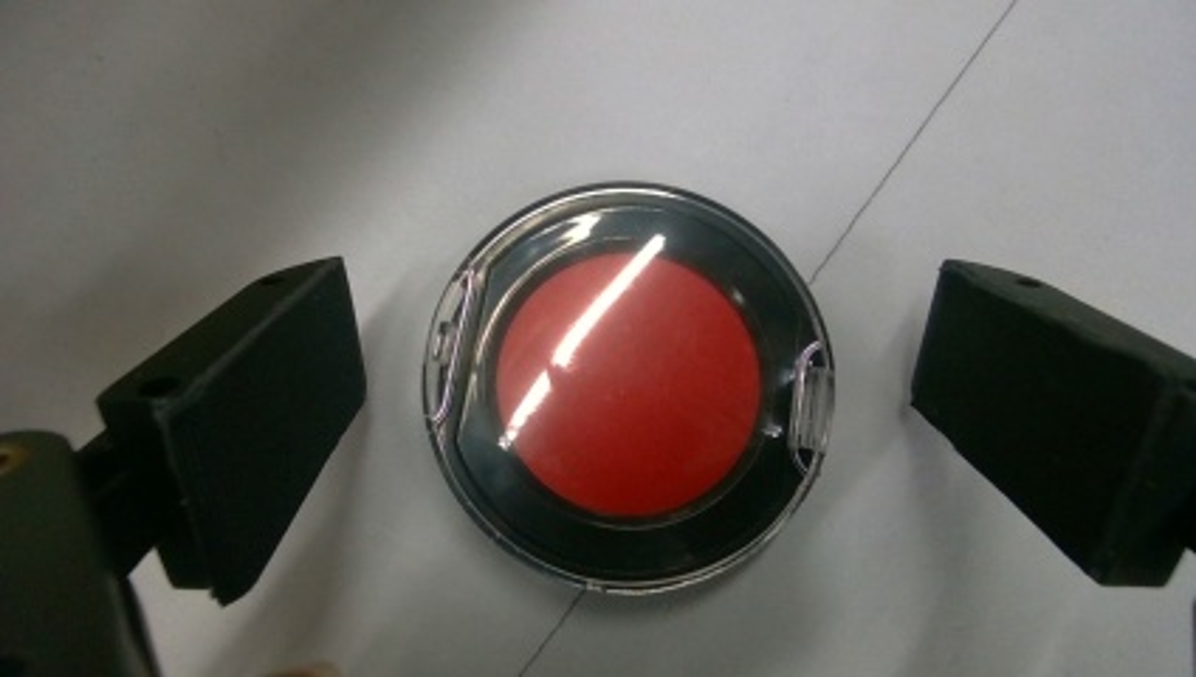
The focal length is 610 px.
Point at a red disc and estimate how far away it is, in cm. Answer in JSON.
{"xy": [630, 365], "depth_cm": 9.3}
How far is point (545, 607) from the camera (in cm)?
9.3
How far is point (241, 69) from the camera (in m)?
0.11
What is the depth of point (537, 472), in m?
0.09
